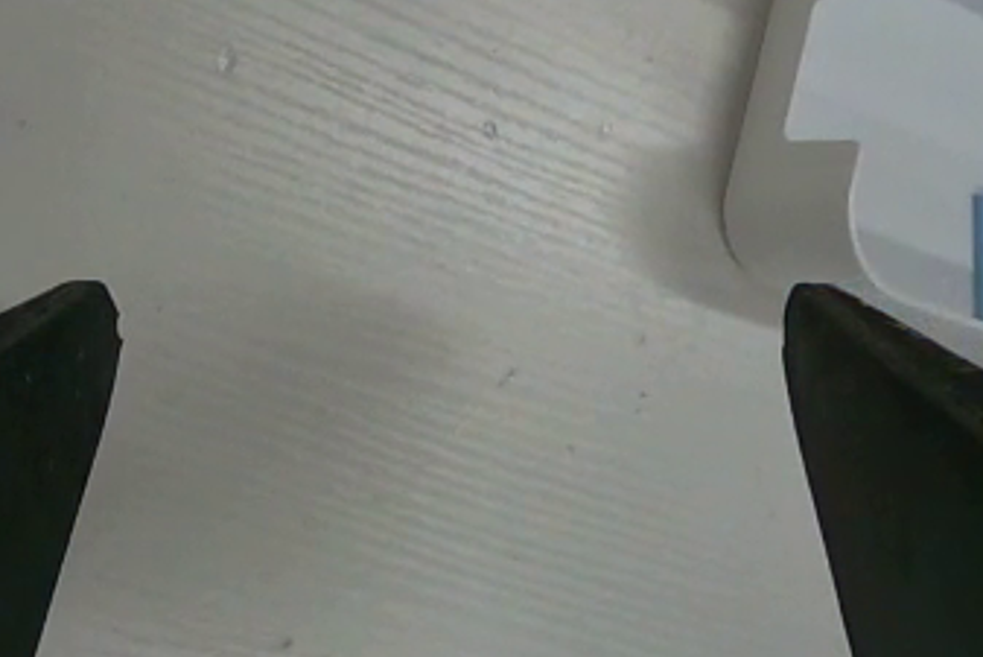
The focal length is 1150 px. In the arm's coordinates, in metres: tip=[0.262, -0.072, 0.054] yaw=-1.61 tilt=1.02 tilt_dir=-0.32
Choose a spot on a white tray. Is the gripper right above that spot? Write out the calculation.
White tray: pixel (952, 56)
Going straight down, the gripper lands at: (350, 298)
Offset right in the picture ≈ 0.137 m
Offset up in the picture ≈ 0.050 m
Picture right, in the arm's axes = (cos(yaw), sin(yaw)) = (cos(-1.61), sin(-1.61)) = (-0.039, -0.999)
Picture up, in the arm's axes = (-sin(yaw), cos(yaw)) = (0.999, -0.039)
Move = offset right * picture right + offset up * picture up = 0.137 * (-0.039, -0.999) + 0.050 * (0.999, -0.039) = (0.045, -0.139) m
New position = tip + move = (0.262, -0.072) + (0.045, -0.139) = (0.307, -0.211) m
Length of the move = sqrt(0.045^2 + (-0.139)^2) = 0.146 m
Lined up (within 0.02 m)? 0.146 >= 0.02, so no
